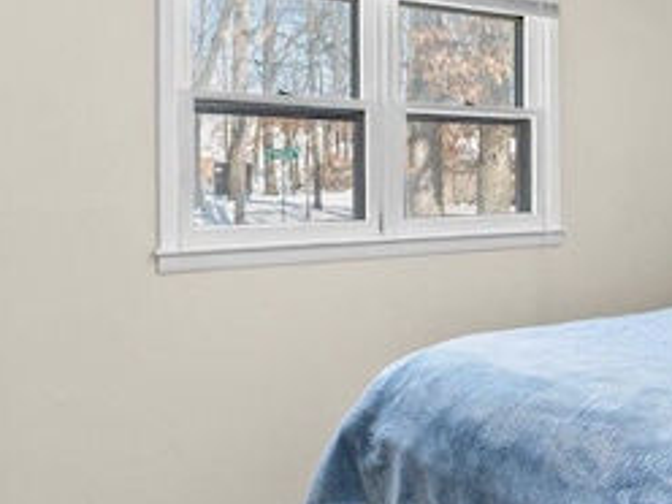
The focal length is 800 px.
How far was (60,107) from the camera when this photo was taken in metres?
2.68

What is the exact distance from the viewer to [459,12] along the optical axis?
333 centimetres

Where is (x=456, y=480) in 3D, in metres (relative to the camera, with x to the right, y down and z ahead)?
(0.27, 0.50, 1.76)

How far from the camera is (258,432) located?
118 inches

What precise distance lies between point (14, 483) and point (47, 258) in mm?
669

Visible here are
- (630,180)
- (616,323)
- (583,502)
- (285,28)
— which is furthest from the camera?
(630,180)

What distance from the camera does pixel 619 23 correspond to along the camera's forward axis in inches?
139

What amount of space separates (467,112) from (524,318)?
3.02 feet

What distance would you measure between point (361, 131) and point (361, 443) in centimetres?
142

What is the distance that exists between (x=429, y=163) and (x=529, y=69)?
0.66 metres

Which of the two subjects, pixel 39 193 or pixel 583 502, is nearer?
pixel 583 502

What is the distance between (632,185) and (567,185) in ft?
1.33

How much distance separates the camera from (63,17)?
2.66 m

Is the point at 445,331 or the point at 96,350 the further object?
the point at 445,331

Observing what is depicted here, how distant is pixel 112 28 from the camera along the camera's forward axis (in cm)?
273

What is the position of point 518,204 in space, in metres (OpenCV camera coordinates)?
(0.83, -0.21, 3.52)

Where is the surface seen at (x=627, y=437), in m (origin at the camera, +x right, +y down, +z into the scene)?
(0.55, 0.35, 1.45)

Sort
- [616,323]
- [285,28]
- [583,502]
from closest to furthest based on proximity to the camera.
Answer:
[583,502] → [616,323] → [285,28]

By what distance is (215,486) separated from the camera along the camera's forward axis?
2940 millimetres

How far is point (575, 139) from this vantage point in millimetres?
3471

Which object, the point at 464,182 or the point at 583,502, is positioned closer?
the point at 583,502

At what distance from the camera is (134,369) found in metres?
2.82

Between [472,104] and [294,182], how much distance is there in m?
0.86
